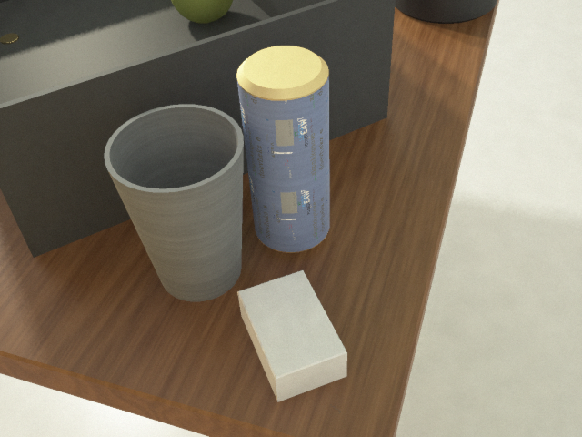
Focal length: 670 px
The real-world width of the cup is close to 7 centimeters.
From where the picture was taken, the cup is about 37 centimeters away.
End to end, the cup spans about 12 centimeters.
